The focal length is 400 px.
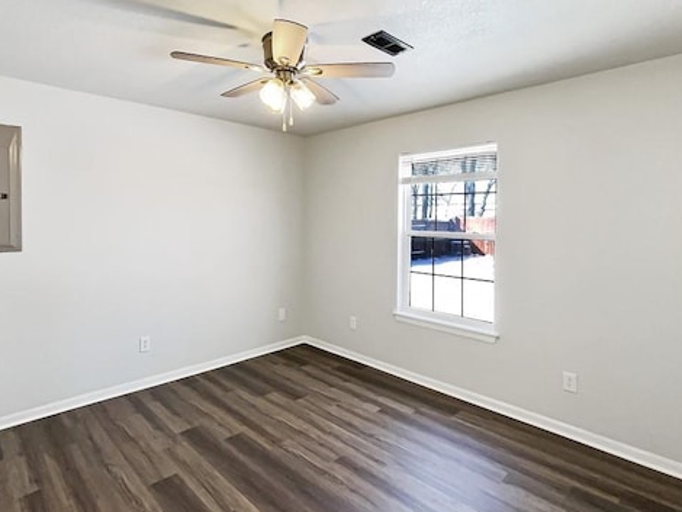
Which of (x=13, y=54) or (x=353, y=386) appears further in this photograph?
(x=353, y=386)

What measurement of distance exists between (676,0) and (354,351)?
132 inches

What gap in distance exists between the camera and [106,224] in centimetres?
301

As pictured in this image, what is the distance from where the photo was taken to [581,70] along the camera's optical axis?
2600mm

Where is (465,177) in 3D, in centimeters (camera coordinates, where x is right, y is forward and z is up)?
(100, 338, 64)

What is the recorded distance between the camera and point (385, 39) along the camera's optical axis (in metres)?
2.10

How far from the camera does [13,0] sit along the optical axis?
163cm

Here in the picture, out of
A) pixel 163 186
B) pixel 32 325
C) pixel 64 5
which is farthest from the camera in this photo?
pixel 163 186

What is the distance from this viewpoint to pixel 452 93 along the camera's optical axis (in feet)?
9.95

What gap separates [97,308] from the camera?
9.82 ft

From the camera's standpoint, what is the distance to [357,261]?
4082 millimetres

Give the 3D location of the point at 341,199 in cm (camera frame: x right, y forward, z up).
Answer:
(-1, 419, 59)

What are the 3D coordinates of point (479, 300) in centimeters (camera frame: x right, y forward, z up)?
(111, 338, -37)

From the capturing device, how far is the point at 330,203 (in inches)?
169

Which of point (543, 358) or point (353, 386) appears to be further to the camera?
point (353, 386)

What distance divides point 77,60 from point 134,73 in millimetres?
327

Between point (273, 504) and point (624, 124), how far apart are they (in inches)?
116

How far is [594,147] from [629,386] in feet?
4.88

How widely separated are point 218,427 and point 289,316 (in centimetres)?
189

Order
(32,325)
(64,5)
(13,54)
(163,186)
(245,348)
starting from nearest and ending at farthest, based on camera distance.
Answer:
(64,5) < (13,54) < (32,325) < (163,186) < (245,348)

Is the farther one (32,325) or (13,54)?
(32,325)

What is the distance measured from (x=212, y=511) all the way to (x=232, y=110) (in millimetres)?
2946

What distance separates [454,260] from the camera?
3.52 meters
